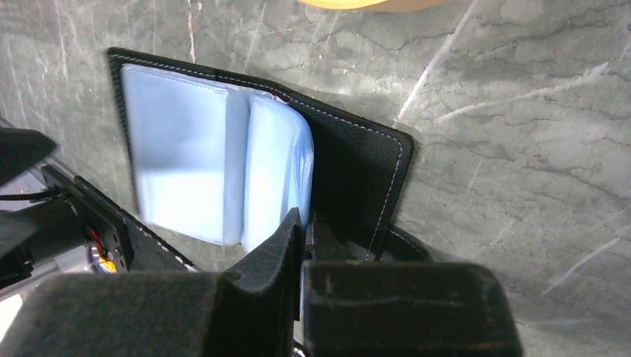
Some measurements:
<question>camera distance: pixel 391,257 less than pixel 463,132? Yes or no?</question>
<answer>No.</answer>
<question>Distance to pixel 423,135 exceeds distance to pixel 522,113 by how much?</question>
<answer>~2.1 centimeters.</answer>
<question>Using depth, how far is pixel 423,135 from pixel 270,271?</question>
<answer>~7.5 centimeters.</answer>
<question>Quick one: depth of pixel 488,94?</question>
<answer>~10.1 centimeters.</answer>
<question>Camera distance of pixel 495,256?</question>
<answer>~11.7 centimeters.</answer>
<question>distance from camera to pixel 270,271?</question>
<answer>~7.7 centimeters.</answer>
